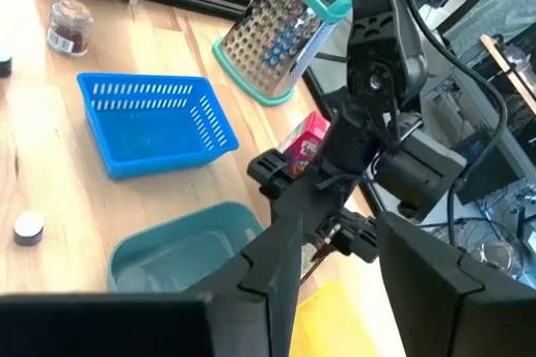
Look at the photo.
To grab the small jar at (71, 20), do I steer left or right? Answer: Left
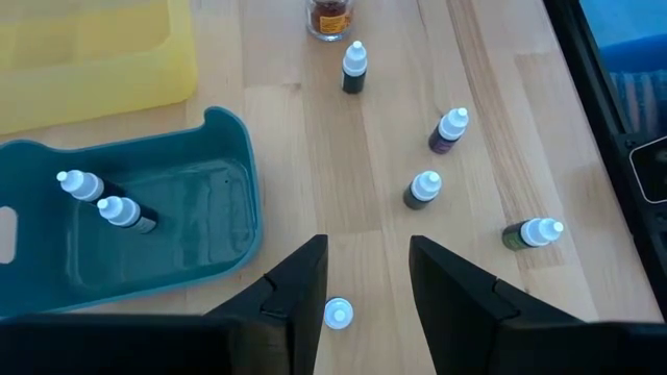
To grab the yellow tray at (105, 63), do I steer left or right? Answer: Left
